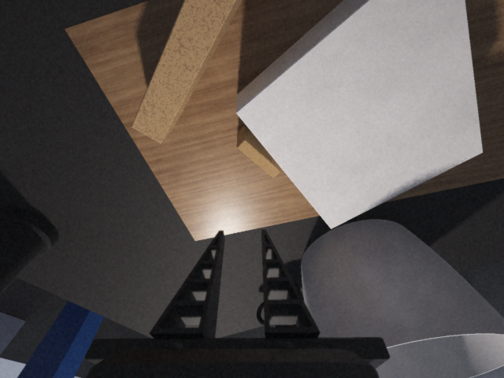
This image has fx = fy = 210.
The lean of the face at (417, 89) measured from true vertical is 90 degrees.
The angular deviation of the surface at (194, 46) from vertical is 90 degrees.
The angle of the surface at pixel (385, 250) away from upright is 6 degrees.
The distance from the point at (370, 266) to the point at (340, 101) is 8.8in.
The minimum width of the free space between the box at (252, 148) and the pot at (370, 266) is 6.8in.
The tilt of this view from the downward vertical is 36 degrees.
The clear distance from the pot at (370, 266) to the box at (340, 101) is 3.1in.
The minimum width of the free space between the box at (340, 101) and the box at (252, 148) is 0.3in.
